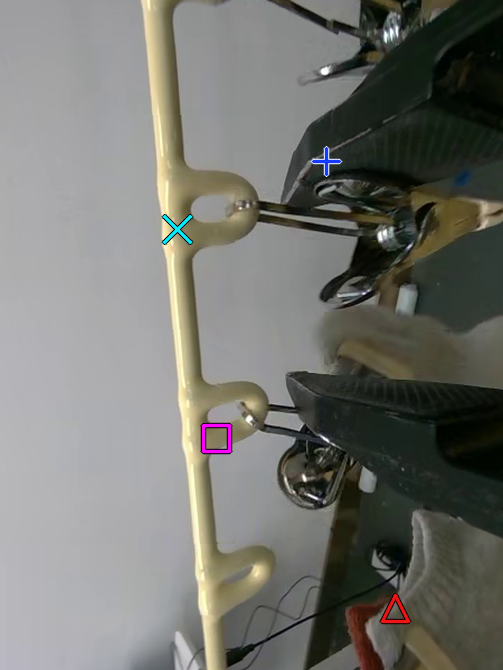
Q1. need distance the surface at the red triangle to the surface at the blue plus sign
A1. 15.5 cm

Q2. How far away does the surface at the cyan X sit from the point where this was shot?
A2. 9.6 cm

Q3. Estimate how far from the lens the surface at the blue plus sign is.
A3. 7.7 cm

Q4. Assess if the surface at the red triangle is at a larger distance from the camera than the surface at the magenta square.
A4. yep

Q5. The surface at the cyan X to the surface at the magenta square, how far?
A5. 5.5 cm

